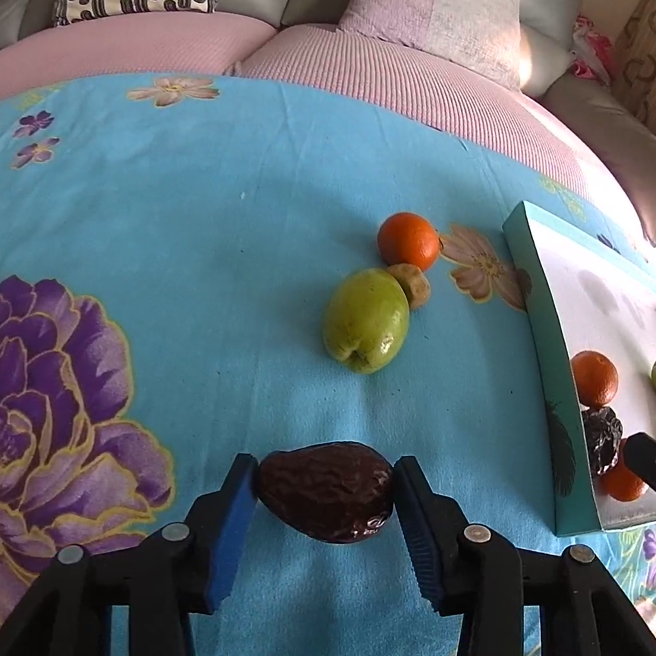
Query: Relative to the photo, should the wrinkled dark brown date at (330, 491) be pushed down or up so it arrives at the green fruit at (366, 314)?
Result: up
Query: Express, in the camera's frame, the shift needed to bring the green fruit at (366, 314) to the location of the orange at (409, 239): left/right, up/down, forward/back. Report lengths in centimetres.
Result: right: 2.8 / up: 4.6 / forward: 3.7
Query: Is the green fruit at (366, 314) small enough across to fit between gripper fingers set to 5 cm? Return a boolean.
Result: True
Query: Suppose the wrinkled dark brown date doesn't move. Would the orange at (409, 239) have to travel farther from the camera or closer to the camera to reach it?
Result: closer
